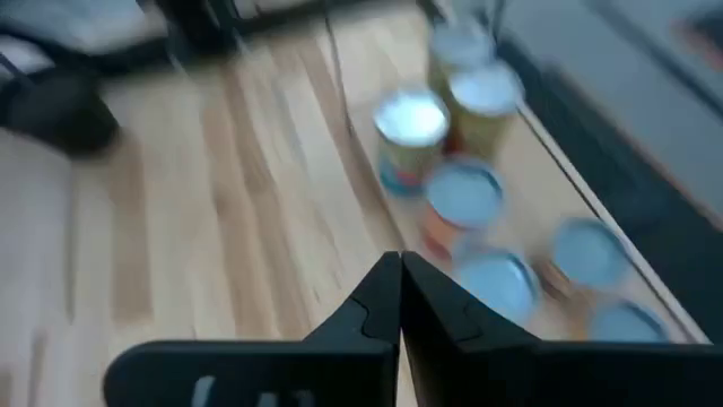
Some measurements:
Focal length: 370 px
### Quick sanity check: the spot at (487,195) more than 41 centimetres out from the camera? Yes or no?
No.

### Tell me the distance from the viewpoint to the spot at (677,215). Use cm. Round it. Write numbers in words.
One hundred twenty-six centimetres.

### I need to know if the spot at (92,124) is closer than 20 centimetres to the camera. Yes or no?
No.

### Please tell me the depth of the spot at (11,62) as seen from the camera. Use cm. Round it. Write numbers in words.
Forty-five centimetres.

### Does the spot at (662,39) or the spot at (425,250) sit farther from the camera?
The spot at (662,39).

